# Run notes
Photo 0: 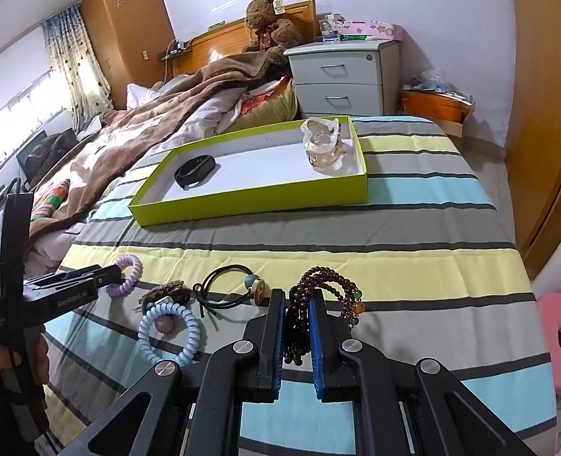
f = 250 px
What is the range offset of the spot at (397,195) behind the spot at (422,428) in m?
Roughly 0.185 m farther from the camera.
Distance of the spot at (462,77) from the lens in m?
It's 0.847 m away.
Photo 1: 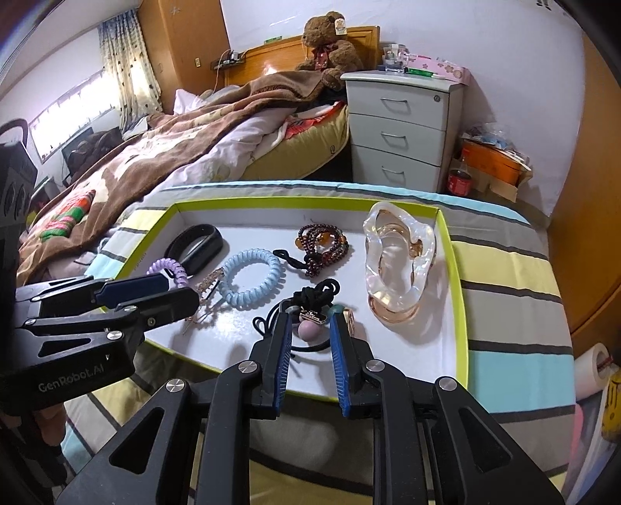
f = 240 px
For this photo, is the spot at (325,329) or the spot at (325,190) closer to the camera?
Going with the spot at (325,329).
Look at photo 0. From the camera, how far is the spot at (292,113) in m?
1.046 m, roughly.
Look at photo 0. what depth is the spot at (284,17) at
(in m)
Looks like 0.949 m.
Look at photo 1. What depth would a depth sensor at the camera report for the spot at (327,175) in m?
About 1.072 m.
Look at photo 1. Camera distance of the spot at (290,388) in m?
0.130 m.
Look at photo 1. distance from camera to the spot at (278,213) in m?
The spot at (278,213) sits about 0.221 m away.
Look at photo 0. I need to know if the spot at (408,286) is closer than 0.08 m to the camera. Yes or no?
No.
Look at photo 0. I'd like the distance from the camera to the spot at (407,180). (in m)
It's about 0.243 m away.
